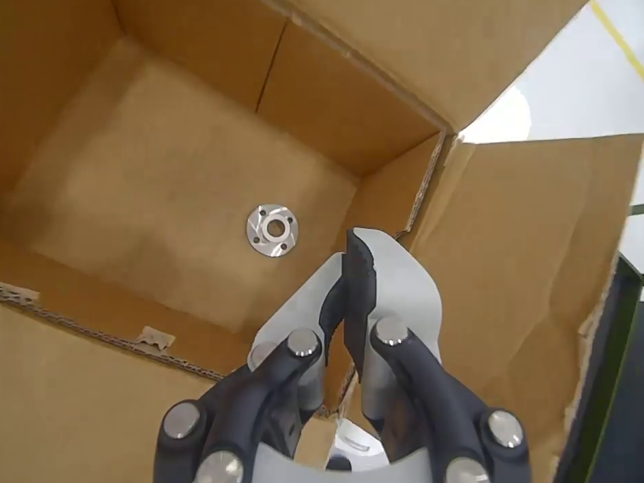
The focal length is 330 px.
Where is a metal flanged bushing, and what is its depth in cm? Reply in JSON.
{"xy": [272, 226], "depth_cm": 35.1}
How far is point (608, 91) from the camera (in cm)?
147.2
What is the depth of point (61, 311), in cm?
17.3
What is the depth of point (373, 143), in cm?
31.9
